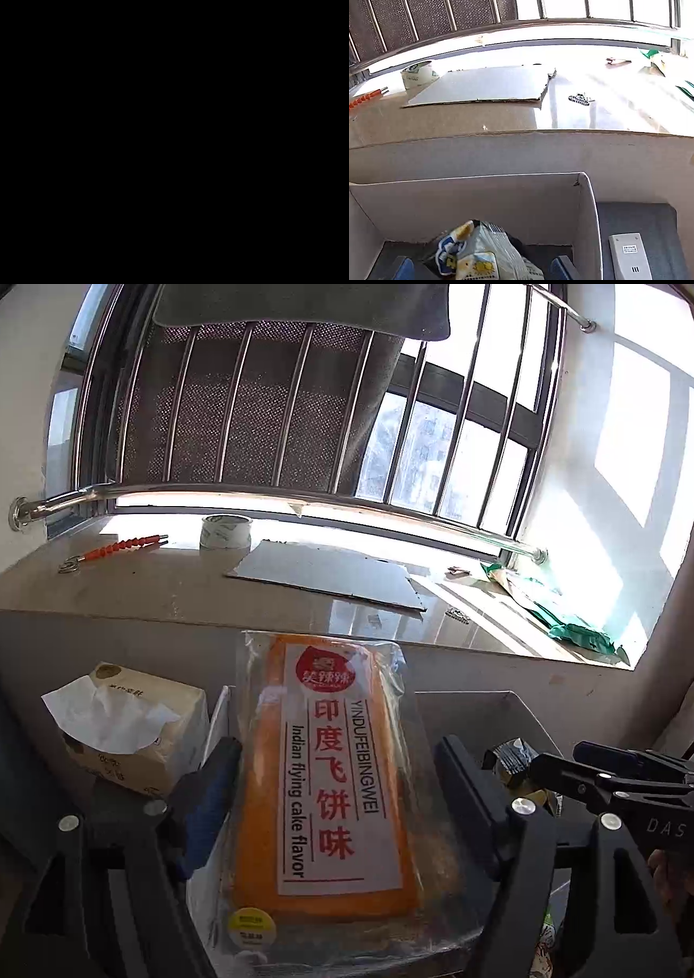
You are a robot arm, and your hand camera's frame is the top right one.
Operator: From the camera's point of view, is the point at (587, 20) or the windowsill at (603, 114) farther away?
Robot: The point at (587, 20).
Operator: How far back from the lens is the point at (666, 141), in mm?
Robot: 282 mm.
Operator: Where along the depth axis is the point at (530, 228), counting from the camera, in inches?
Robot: 10.4 in.
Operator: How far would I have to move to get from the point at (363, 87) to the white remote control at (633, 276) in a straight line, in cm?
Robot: 93.4 cm.
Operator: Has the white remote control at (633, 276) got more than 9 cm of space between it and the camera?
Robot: Yes.
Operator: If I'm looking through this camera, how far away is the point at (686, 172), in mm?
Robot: 298 mm.
